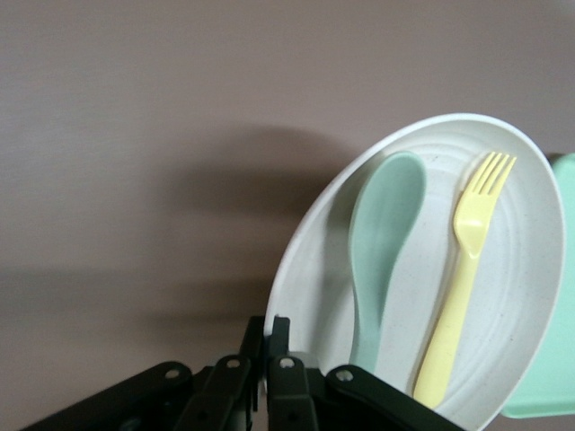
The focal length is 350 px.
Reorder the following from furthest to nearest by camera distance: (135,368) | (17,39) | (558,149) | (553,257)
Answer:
1. (558,149)
2. (135,368)
3. (553,257)
4. (17,39)

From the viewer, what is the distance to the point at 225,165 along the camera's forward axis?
0.235m

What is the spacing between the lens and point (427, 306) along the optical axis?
21.3 centimetres

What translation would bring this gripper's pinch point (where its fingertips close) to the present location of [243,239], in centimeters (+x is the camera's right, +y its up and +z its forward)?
(-2.2, 4.8, 8.3)

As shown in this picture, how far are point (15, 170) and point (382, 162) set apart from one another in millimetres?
204

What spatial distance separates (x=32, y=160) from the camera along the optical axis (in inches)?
7.91

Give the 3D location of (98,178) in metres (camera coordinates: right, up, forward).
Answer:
(-0.118, 0.025, 0.213)

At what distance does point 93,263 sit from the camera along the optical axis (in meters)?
0.219

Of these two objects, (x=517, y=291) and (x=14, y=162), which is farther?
(x=517, y=291)

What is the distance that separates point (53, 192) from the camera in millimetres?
207

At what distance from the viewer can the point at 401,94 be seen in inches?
10.55

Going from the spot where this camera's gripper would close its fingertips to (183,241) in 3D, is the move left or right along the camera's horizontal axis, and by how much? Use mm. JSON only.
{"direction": "left", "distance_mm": 61}

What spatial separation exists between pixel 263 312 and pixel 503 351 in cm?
16.3

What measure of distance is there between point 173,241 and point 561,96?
361 mm

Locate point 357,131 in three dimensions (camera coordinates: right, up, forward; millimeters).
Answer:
(50, 66, 262)

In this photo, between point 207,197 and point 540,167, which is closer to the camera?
point 540,167

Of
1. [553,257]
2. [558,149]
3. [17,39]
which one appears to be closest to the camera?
[17,39]

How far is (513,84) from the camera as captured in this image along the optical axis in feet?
0.982

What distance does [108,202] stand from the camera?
0.216 meters

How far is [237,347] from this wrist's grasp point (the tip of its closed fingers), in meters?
0.103

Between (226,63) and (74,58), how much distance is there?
88 millimetres

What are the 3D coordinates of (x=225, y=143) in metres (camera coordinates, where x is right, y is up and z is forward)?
(-0.044, 0.051, 0.233)

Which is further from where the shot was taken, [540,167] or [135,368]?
[135,368]

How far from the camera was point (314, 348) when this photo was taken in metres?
0.178

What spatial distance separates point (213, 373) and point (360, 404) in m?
0.047

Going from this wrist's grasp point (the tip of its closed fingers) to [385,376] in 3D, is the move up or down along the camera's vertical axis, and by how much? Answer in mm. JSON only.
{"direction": "down", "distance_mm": 33}

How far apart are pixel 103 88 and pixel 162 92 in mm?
33
